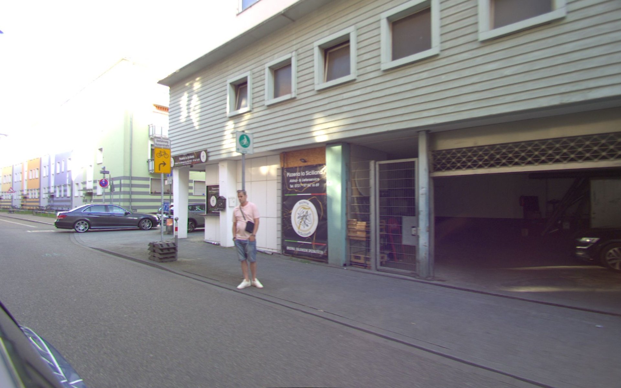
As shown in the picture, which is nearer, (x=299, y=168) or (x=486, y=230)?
(x=299, y=168)

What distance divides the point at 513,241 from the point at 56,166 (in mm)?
45970

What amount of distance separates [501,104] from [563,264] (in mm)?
5007

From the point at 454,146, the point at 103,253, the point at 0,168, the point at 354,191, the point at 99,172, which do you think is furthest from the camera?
the point at 0,168

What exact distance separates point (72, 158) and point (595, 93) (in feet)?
134

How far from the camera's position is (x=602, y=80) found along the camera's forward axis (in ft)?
14.9

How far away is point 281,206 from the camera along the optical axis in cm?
947

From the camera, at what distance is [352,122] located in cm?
741

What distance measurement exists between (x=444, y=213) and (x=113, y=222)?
17.1m

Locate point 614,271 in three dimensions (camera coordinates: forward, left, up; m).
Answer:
(7.22, -6.91, -1.70)

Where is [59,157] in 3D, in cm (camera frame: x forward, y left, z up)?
(3758, 2871, 402)

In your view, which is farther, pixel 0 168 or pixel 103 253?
pixel 0 168

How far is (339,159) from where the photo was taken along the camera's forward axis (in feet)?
25.9

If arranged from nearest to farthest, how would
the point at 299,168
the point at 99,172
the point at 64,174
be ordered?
1. the point at 299,168
2. the point at 99,172
3. the point at 64,174

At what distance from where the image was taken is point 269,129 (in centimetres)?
930

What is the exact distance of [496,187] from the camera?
15.1 m

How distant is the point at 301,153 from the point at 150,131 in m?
21.4

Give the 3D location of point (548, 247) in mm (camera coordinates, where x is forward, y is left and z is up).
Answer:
(10667, -8022, -1758)

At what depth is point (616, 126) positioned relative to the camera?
503cm

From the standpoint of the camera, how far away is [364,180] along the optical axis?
8325mm

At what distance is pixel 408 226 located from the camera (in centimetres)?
693

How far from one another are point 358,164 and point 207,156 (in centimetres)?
569

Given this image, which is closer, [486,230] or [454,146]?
[454,146]
